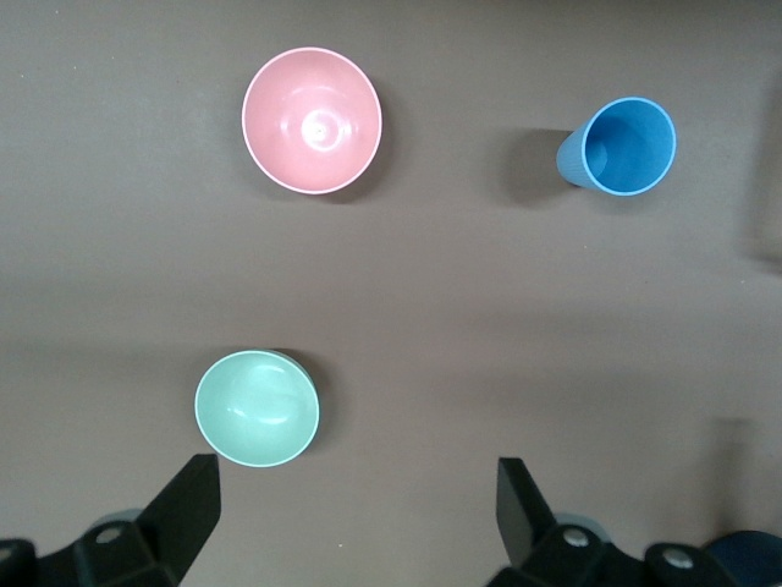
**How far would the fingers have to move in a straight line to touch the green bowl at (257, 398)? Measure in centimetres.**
42.7 cm.

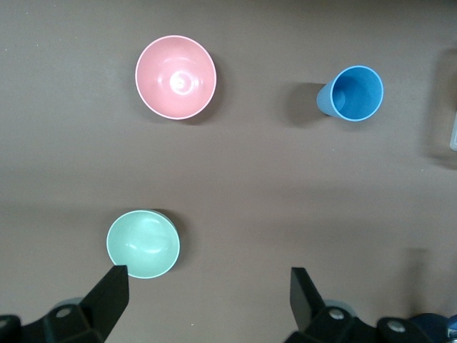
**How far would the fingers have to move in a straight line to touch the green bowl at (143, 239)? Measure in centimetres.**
43.2 cm.

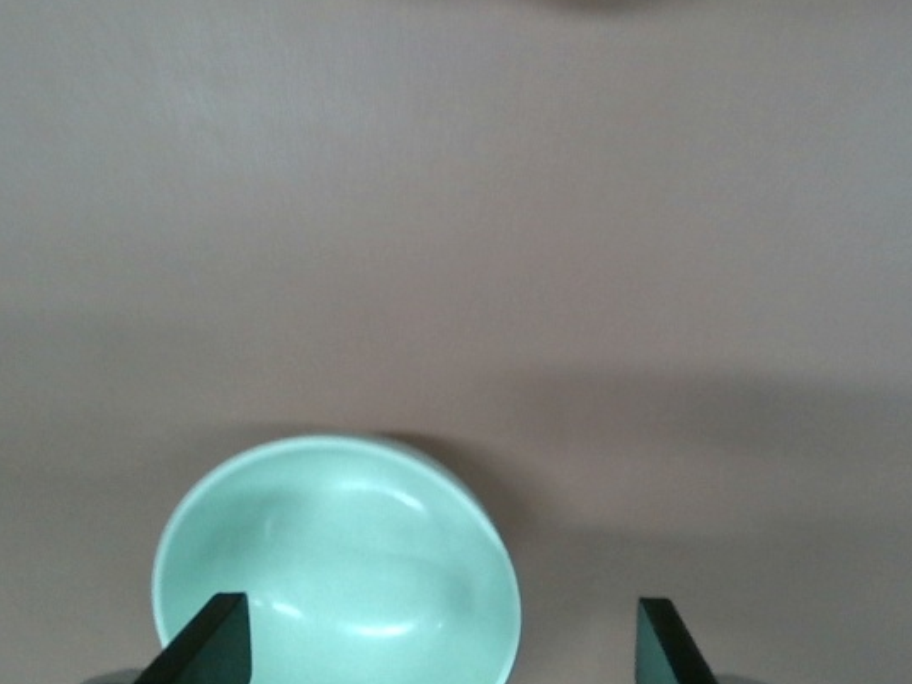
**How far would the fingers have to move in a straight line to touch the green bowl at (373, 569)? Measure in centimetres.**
13.4 cm.

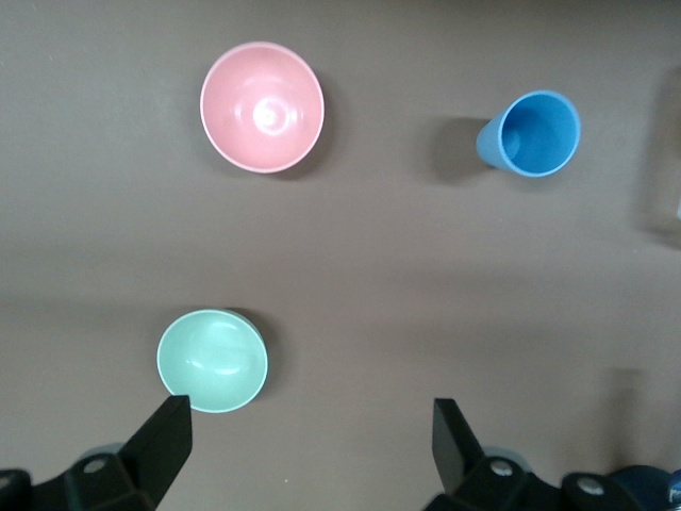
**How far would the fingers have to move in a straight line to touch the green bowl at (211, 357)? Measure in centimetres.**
42.7 cm.

